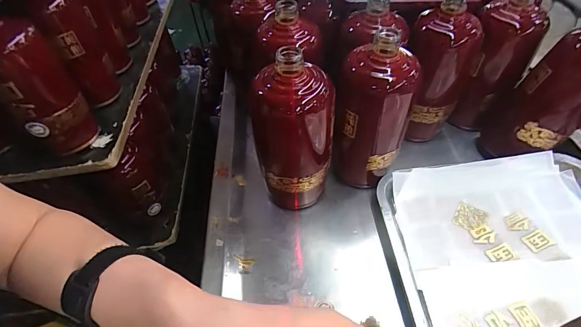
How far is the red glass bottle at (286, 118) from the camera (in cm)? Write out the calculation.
Edges: (291, 45), (291, 210)
True size ≈ 17.9 cm
Size in the image = 210 - 45 = 165 px
Focal length ≈ 330 px
Depth = focal length * true size / size in the image = 330 * 17.9 / 165 = 35.8 cm
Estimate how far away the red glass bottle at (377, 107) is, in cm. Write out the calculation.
Edges: (395, 28), (346, 185)
True size ≈ 18.7 cm
Size in the image = sqrt((395 - 346)^2 + (185 - 28)^2) = 164 px
Depth = focal length * true size / size in the image = 330 * 18.7 / 164 = 37.6 cm
